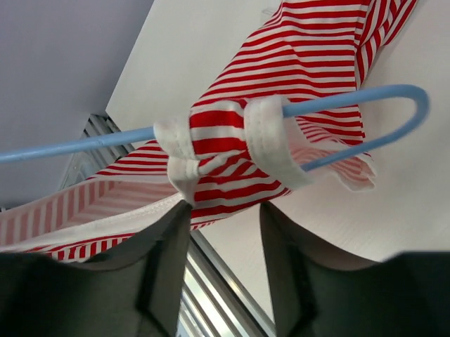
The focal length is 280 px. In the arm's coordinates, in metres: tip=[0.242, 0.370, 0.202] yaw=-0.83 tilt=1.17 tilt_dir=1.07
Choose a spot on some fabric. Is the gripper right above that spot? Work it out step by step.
Fabric: at (230, 157)
Where the gripper would land: (228, 207)
Gap right in the picture ≈ 0.022 m
Gap up in the picture ≈ 0.019 m
Picture right, in the arm's axes = (cos(yaw), sin(yaw)) = (cos(-0.83), sin(-0.83)) = (0.675, -0.738)
Picture up, in the arm's axes = (-sin(yaw), cos(yaw)) = (0.738, 0.675)
Move = gap right · picture right + gap up · picture up = 0.022 · (0.675, -0.738) + 0.019 · (0.738, 0.675) = (0.029, -0.003) m
New position = tip + move = (0.242, 0.370) + (0.029, -0.003) = (0.271, 0.367) m
Length of the move = √(0.029² + (-0.003)²) = 0.029 m
Lined up (within 0.02 m)? 0.029 ≥ 0.02, so no
